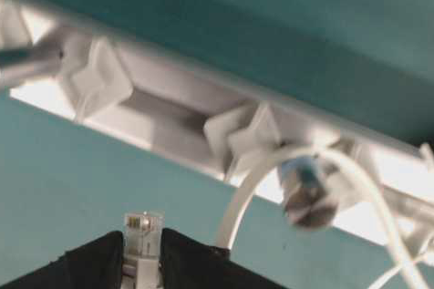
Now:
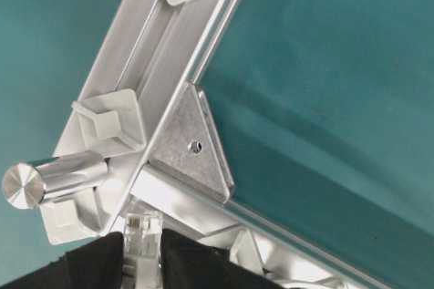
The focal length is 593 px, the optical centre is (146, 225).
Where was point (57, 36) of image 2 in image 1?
out of view
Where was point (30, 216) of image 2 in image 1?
out of view
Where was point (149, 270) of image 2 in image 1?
moved
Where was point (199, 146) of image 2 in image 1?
out of view
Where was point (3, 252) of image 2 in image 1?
out of view
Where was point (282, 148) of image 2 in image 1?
out of view
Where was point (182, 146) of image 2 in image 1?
out of view
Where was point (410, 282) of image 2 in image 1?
out of view
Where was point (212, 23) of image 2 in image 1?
out of view
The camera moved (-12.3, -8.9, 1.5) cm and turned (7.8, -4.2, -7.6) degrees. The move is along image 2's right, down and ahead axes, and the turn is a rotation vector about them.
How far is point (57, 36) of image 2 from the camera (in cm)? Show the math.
In image 1: out of view, so can't triangulate
Depth by eye ≈ 22.8 cm
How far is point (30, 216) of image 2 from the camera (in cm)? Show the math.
In image 1: out of view, so can't triangulate
Depth by eye ≈ 24.2 cm
